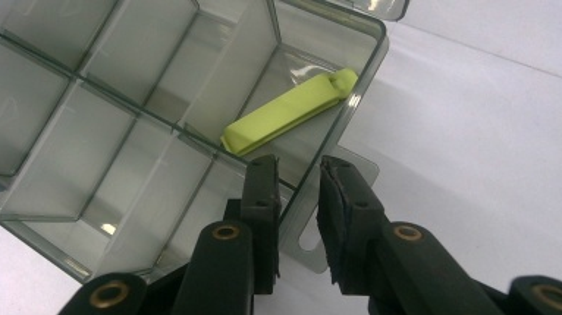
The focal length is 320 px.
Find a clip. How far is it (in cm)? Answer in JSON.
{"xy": [289, 112], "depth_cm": 13.7}
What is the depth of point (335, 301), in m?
0.135
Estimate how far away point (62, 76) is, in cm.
16.8
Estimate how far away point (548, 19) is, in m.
0.138
